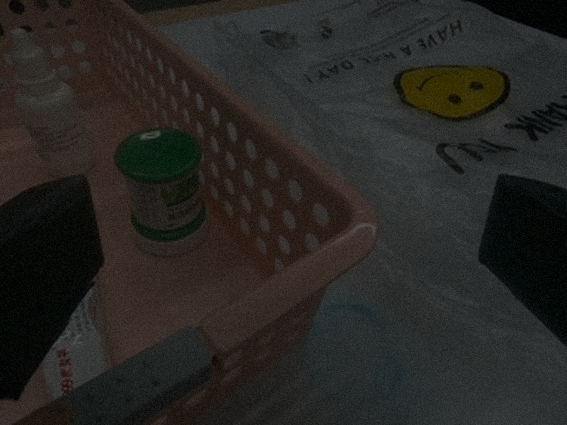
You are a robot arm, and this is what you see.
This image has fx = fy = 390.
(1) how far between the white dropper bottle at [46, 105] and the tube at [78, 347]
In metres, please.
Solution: 0.13 metres
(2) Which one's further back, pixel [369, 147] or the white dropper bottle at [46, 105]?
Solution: pixel [369, 147]
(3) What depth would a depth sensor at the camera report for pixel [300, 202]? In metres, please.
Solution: 0.15 metres
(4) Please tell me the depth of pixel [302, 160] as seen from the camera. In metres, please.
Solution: 0.14 metres
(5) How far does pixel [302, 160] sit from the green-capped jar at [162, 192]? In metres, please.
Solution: 0.07 metres
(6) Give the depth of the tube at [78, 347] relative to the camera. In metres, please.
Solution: 0.15 metres
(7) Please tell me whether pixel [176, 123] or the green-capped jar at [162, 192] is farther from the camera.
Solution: pixel [176, 123]
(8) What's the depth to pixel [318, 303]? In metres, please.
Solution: 0.15 metres
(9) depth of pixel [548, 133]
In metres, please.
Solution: 0.32 metres
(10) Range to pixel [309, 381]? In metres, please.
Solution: 0.17 metres
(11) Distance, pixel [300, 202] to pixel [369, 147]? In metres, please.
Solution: 0.16 metres
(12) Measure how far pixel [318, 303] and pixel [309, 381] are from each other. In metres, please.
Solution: 0.04 metres
